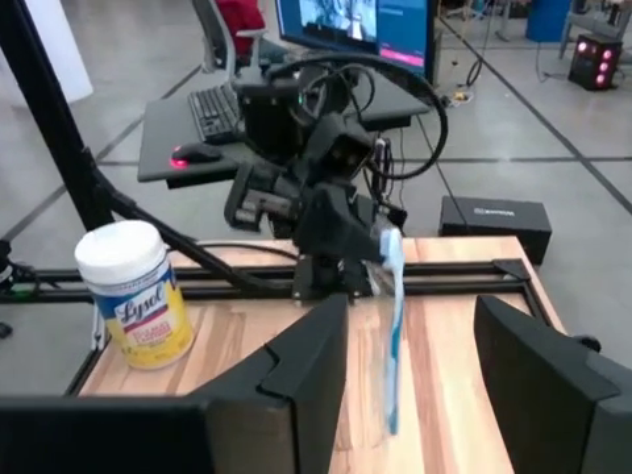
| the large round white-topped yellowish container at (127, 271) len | 23 cm |
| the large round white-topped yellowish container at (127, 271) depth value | 55 cm |
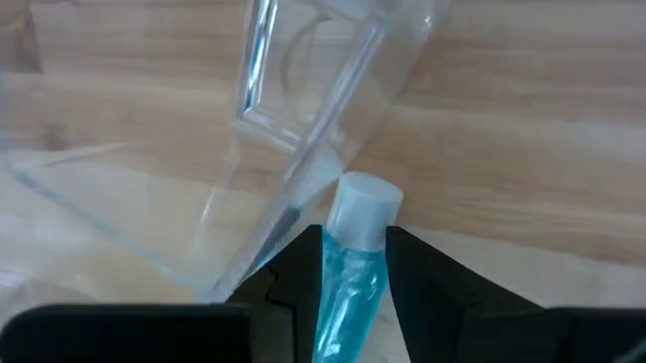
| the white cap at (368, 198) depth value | 12 cm |
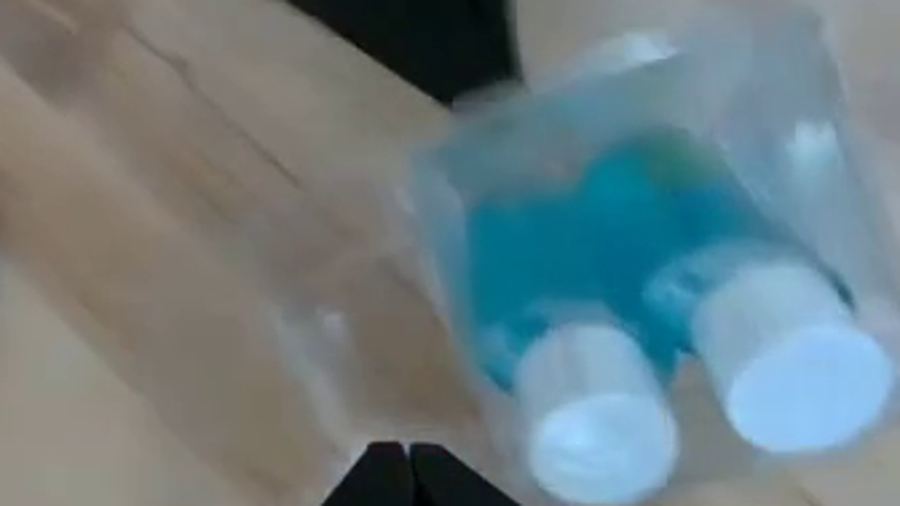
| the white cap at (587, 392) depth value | 14 cm |
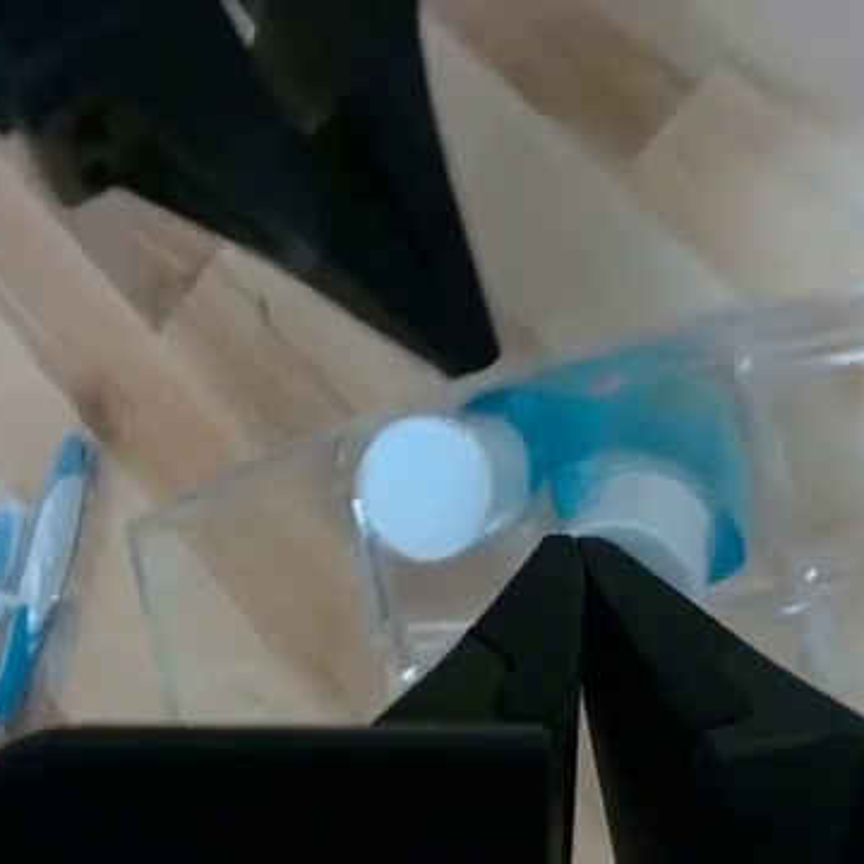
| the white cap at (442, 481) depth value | 12 cm |
